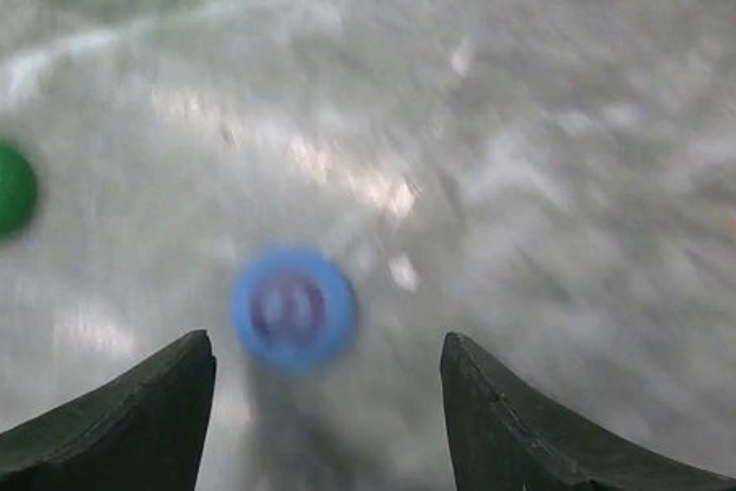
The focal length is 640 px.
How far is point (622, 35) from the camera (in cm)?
15.7
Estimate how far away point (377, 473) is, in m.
0.163
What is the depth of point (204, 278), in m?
0.171
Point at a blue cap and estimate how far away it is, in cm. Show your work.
Location: (292, 305)
Opposite edges: (266, 254), (321, 364)
Span in the image = √((321 − 266)² + (364 − 254)²) = 123 px
Actual span ≈ 3.1 cm
Depth = focal length × actual span / span in the image = 640 × 3.1 / 123 = 16.1 cm
